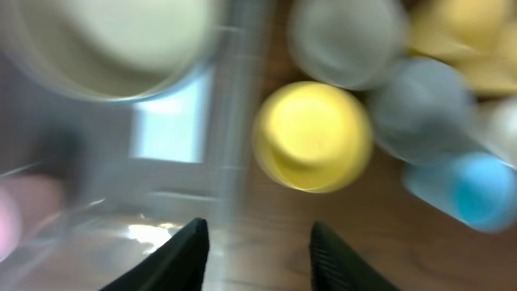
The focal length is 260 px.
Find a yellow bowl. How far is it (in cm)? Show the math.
Pixel: (311, 129)
Endpoints: (312, 82), (312, 191)
Apparent span = 191 - 82 = 109 px
Real span ≈ 12.6 cm
Distance from the camera = focal length × real span / apparent span = 260 × 12.6 / 109 = 30.1 cm
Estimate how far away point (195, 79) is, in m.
0.31
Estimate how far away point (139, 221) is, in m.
0.32
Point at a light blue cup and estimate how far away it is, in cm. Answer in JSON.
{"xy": [464, 183], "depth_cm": 32.0}
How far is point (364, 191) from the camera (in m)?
0.35
